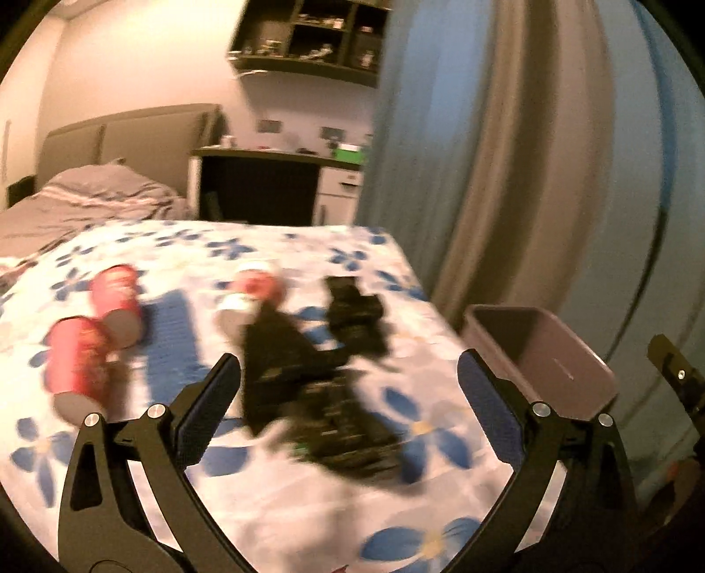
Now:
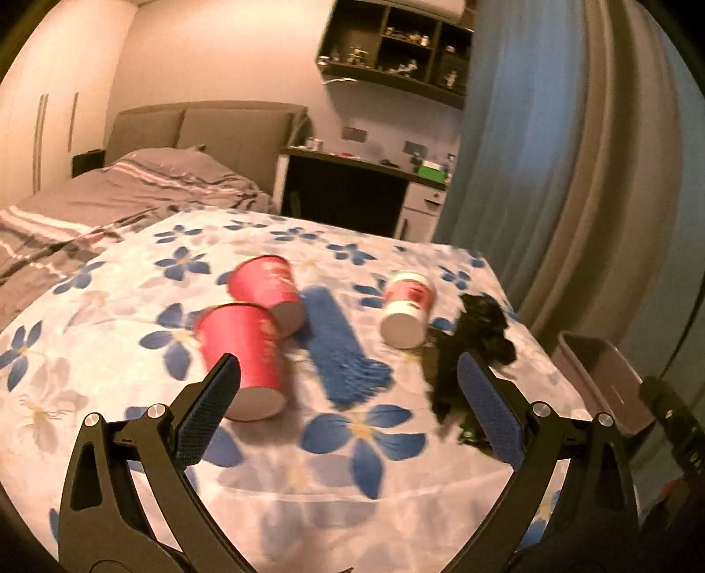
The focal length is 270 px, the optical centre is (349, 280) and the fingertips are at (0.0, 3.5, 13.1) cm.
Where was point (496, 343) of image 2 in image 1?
[362, 331]
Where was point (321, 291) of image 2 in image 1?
[176, 293]
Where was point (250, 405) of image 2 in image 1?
[69, 410]
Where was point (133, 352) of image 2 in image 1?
[22, 372]
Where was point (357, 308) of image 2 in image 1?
[211, 307]
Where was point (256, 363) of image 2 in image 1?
[69, 371]
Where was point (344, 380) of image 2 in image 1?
[169, 385]
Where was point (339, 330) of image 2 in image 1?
[180, 334]
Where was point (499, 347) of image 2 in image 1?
[365, 336]
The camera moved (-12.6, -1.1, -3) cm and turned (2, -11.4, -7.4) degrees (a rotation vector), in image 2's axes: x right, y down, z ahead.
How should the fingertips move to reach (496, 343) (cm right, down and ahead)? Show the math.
Match in image 1: (362, 331)
Lens distortion: too large to triangulate
Depth: about 29.8 cm
Right of the camera: about 18.6 cm
Down from the camera: about 7.9 cm
Offset = (right, down, depth) - fingertips = (18.6, 7.9, 29.8) - (0.0, 3.5, 13.1) = (18.6, 4.4, 16.7) cm
Between the fingers? no
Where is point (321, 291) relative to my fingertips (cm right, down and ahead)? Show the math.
Match in image 1: (176, 293)
Lens distortion: too large to triangulate
Depth: about 37.1 cm
Right of the camera = (x - centre x) * depth / focal length = (321 - 349) * 37.1 / 270 = -3.8 cm
Down from the camera = (y - centre y) * depth / focal length = (291 - 280) * 37.1 / 270 = 1.5 cm
Offset = (right, down, depth) - fingertips = (-3.8, 1.5, 37.1) - (0.0, 3.5, 13.1) = (-3.8, -2.0, 24.0) cm
Between the fingers? no
